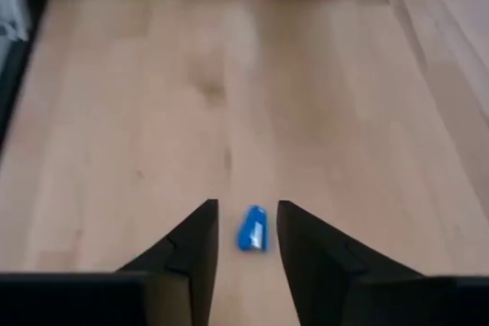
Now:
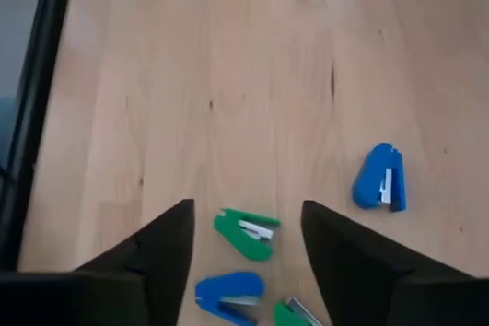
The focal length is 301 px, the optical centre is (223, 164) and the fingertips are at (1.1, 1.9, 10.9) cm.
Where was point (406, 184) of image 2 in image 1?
[269, 234]
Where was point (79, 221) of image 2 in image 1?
[20, 268]
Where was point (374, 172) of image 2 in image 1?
[249, 225]
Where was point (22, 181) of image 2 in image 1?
out of view
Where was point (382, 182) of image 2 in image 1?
[252, 232]
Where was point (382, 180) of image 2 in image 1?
[253, 230]
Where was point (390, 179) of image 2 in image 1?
[260, 230]
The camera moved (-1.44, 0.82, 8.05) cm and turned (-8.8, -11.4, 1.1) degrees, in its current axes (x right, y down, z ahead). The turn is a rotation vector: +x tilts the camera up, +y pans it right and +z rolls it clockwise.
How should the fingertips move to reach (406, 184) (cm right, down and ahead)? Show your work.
Same point in image 1: (269, 234)
Lens distortion: small
Without the rotation = (269, 234) rotated by (8.8, 11.4, -1.1) degrees = (332, 187)
Shift in x = 332 - 406 = -74 px
Pixels from centre = 332 - 223 = 109 px
Depth = (focal length * move right - pixels from centre * move ahead) / shift = (301 * (-1.44) - 109 * 8.05) / (-74) = (-433.44 - 877.45) / (-74) = -1310.89 / (-74) = 17.7 cm
Right of the camera = (x - centre x) * depth / focal length = (406 - 223) * 17.7 / 301 = 10.8 cm
Down from the camera = (y - centre y) * depth / focal length = (184 - 164) * 17.7 / 301 = 1.2 cm
From the fingertips = (right, down, depth) - fingertips = (10.8, 1.2, 17.7) - (1.1, 1.9, 10.9) = (9.7, -0.7, 6.8) cm
Is that point where the fingertips would close? no
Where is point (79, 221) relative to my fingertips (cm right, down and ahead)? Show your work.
Same point in image 1: (20, 268)
Lens distortion: small, but there's too little parallax to triangulate reliably
Depth by eye ~ 21.7 cm
Right of the camera = (x - centre x) * depth / focal length = (79 - 223) * 21.7 / 301 = -10.4 cm
Down from the camera = (y - centre y) * depth / focal length = (221 - 164) * 21.7 / 301 = 4.1 cm
From the fingertips = (right, down, depth) - fingertips = (-10.4, 4.1, 21.7) - (1.1, 1.9, 10.9) = (-11.5, 2.2, 10.8) cm
Is that point where the fingertips would close? no
